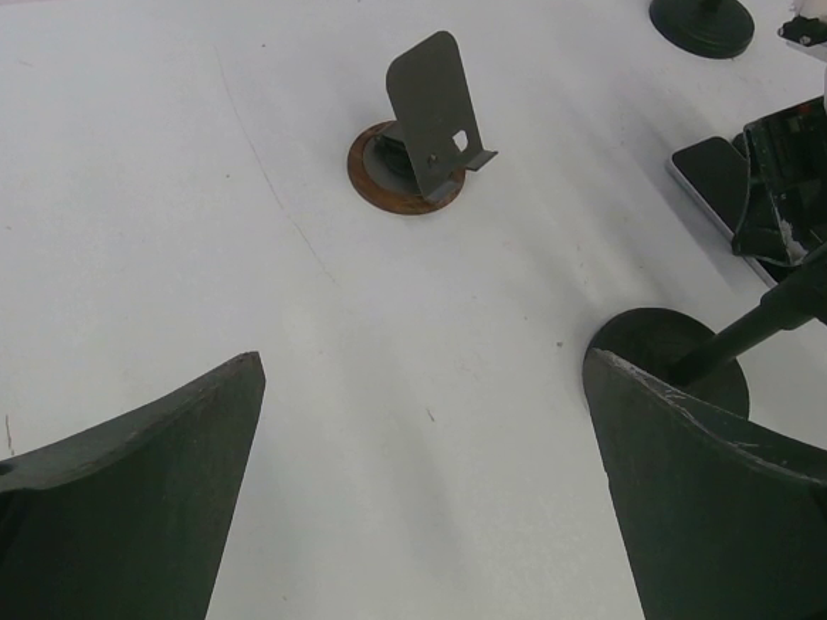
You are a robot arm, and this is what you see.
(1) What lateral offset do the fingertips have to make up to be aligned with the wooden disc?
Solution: Left: 1 inch
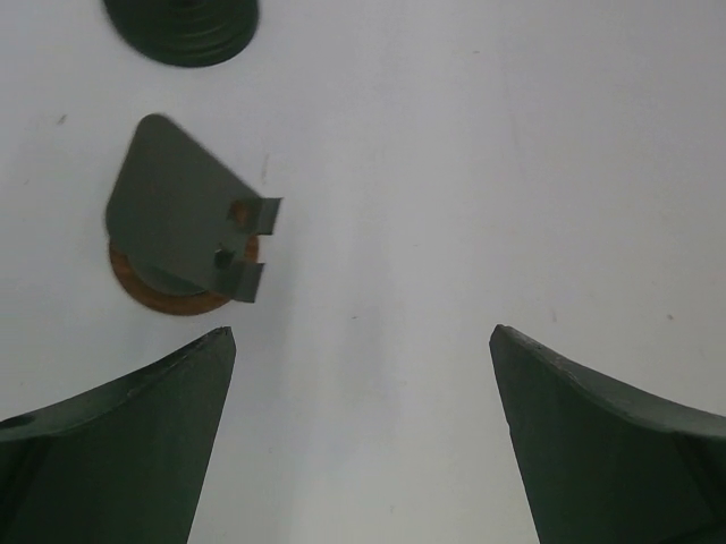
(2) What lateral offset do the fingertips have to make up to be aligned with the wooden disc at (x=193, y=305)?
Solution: Left: 4 inches
